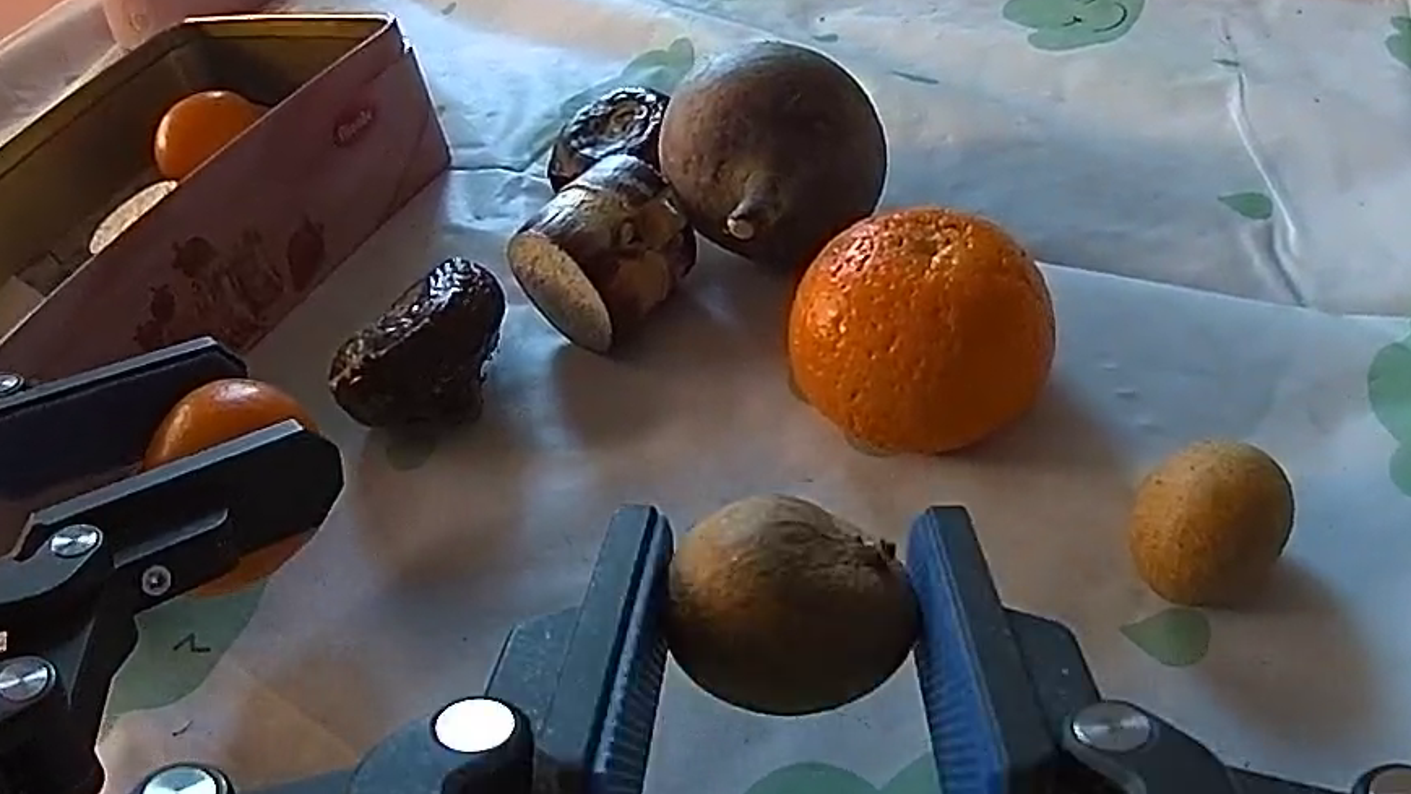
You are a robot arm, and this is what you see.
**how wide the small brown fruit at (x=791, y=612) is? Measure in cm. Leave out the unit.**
2.8

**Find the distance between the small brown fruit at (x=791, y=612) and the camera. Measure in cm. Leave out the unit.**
10.1

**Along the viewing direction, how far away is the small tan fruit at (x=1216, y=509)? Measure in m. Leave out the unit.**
0.132

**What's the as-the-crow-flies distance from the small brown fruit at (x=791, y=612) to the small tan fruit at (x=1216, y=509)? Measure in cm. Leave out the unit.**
7.0

